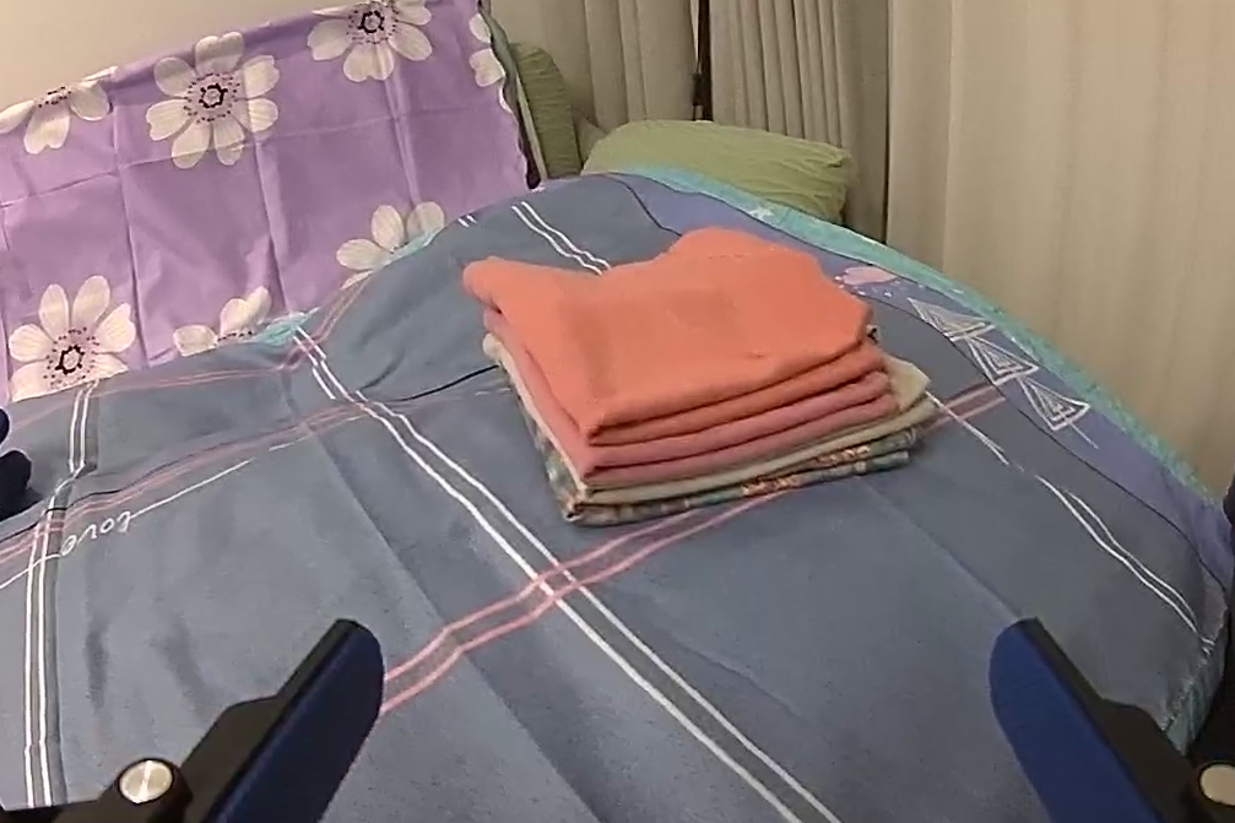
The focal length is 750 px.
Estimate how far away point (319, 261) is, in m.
1.11
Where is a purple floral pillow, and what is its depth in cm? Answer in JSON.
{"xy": [133, 216], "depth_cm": 93.8}
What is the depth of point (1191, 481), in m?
0.55
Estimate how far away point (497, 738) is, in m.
0.28
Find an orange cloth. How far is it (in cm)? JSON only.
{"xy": [726, 315], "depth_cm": 43.7}
